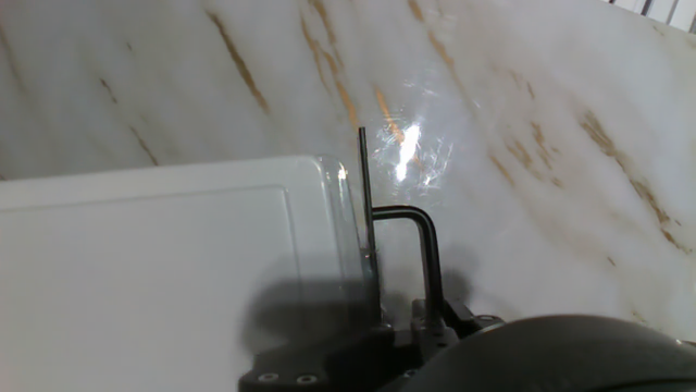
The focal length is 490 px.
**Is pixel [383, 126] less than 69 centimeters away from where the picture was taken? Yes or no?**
Yes

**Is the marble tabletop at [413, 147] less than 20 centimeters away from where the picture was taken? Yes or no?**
No

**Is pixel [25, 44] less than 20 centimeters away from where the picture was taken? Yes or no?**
No

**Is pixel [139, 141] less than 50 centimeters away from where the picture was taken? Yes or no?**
Yes

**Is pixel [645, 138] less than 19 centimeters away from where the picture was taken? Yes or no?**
No

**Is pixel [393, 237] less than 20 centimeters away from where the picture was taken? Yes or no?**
No

